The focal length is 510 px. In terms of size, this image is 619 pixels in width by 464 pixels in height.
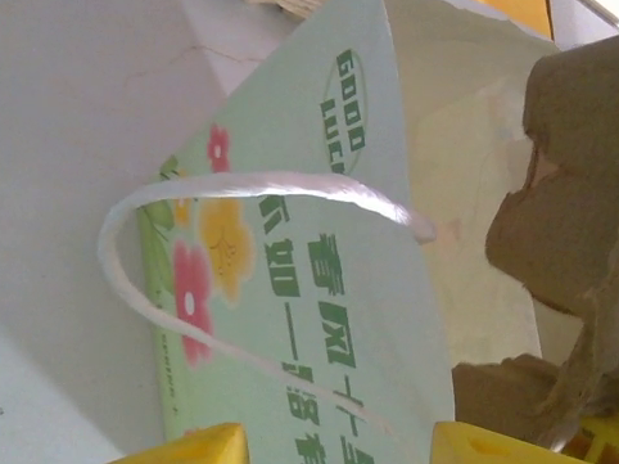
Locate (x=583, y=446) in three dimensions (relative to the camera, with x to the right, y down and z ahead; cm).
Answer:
(8.1, 6.3, 14.2)

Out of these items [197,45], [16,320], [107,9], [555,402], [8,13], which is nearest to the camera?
[555,402]

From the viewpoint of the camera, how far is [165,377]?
31.3cm

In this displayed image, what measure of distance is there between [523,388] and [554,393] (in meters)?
0.011

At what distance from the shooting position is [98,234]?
0.327 meters

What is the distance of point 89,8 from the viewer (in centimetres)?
35.0

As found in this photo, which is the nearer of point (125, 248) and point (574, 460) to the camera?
point (574, 460)

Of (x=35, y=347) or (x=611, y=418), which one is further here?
(x=35, y=347)

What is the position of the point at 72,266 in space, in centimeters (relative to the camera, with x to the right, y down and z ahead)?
(-14.6, 2.2, 31.7)

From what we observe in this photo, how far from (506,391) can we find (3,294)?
0.280 meters

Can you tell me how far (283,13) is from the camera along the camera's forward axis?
436 millimetres

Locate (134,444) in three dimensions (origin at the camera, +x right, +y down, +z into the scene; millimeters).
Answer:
(-111, 134, 316)

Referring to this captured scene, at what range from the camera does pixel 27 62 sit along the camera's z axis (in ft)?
1.061

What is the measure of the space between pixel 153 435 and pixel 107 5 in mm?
289

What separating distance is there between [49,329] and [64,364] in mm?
23

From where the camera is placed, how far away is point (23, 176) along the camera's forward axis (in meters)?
0.311

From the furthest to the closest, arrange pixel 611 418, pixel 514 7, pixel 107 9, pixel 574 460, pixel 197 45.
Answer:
pixel 514 7 → pixel 197 45 → pixel 107 9 → pixel 611 418 → pixel 574 460

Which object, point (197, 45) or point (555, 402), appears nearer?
point (555, 402)

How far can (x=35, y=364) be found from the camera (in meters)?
0.296

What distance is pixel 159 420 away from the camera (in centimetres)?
32.7

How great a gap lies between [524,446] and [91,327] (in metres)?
0.295

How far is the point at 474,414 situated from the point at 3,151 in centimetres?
30.1

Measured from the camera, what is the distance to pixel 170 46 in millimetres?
377
